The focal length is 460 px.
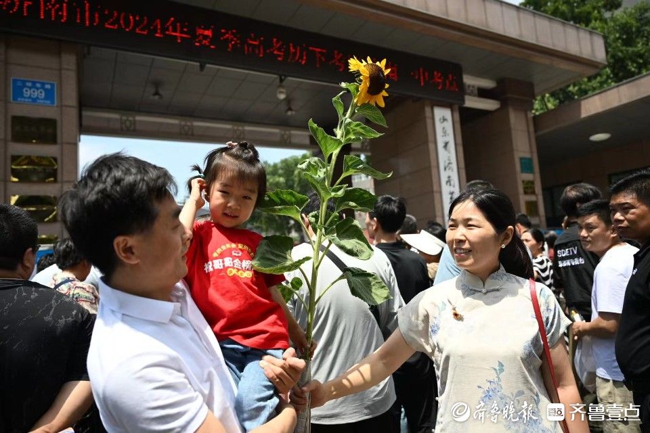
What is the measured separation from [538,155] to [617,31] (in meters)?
4.61

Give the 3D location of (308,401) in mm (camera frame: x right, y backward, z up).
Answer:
(-50, -1383, -560)

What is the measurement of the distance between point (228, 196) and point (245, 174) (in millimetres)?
102

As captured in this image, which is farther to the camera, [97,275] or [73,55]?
[73,55]

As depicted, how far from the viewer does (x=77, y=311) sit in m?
1.88

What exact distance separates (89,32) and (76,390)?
5847 millimetres

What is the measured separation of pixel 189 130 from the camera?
34.2 feet

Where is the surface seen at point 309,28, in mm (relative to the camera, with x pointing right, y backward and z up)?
(-279, -8031, 3310)

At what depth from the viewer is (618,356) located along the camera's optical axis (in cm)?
209

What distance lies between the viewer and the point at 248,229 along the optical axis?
172cm

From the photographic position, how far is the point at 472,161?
11.5 metres

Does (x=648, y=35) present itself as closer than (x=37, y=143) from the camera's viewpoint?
No

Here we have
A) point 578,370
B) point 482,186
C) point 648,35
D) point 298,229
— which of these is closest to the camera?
point 482,186

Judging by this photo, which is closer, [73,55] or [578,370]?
[578,370]

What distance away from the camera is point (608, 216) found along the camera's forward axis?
3055 millimetres

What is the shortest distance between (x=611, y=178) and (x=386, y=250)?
13.5 metres

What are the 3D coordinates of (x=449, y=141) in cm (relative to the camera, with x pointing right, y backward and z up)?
(264, -973, 160)

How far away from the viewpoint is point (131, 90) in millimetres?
8891

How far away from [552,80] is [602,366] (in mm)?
9673

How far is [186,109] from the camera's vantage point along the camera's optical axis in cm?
984

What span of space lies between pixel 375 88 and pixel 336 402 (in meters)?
1.61

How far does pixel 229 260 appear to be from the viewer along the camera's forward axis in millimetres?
1520

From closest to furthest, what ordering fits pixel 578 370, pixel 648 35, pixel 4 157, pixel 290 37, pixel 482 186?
pixel 482 186
pixel 578 370
pixel 4 157
pixel 290 37
pixel 648 35
